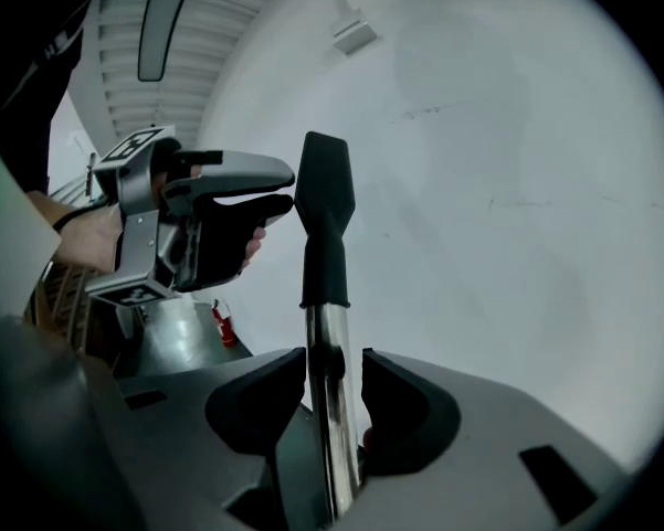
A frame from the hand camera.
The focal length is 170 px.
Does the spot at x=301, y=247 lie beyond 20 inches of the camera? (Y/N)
N
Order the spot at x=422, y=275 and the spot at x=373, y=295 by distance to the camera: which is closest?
the spot at x=422, y=275
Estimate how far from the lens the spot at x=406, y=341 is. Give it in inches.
11.3 inches
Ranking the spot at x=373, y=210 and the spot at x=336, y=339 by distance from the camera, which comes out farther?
the spot at x=373, y=210
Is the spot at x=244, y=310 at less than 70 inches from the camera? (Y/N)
Y
